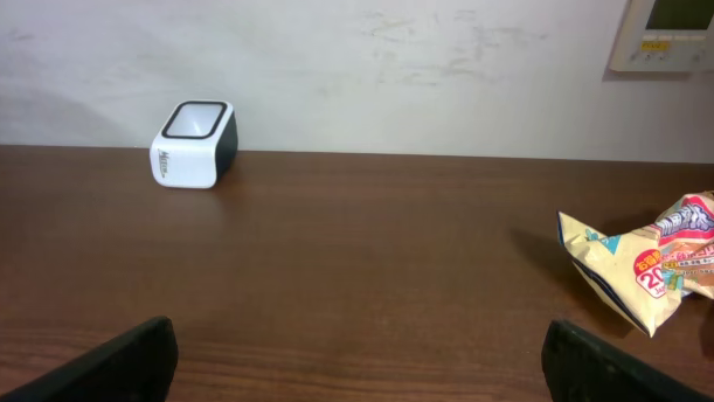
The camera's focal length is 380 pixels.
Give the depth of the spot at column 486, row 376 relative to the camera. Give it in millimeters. 273 mm or so.
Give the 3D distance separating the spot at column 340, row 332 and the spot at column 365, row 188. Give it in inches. Estimated: 9.7 in.
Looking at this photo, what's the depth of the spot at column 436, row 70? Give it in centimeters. I'd say 56.0 cm.
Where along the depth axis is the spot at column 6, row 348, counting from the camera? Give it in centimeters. 29.3 cm.
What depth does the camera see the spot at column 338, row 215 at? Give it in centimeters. It's roughly 46.0 cm from the lens.
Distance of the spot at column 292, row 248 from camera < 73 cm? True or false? True
